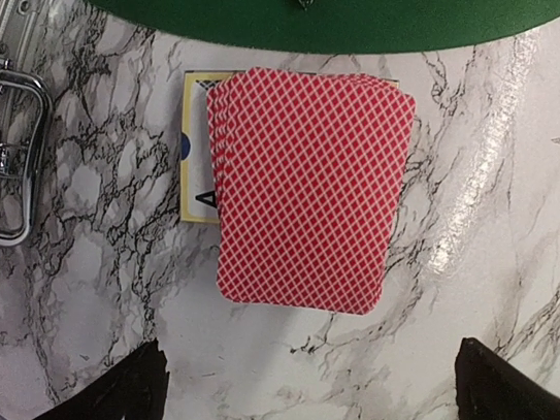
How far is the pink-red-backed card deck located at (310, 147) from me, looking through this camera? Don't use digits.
twelve centimetres
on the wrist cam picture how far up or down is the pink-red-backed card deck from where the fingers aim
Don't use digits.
up: five centimetres
